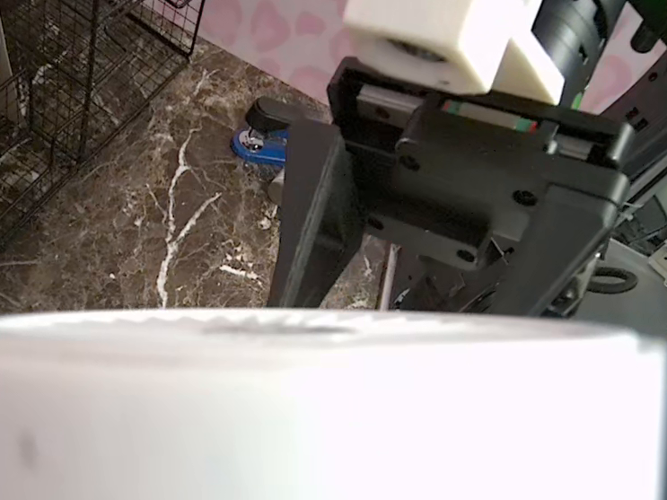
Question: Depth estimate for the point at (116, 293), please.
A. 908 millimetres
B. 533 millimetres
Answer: B. 533 millimetres

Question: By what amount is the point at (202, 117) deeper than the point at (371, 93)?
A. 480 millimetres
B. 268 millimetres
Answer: A. 480 millimetres

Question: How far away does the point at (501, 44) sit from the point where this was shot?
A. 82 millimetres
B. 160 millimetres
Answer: B. 160 millimetres

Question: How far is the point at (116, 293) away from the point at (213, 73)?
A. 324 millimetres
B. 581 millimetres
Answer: A. 324 millimetres

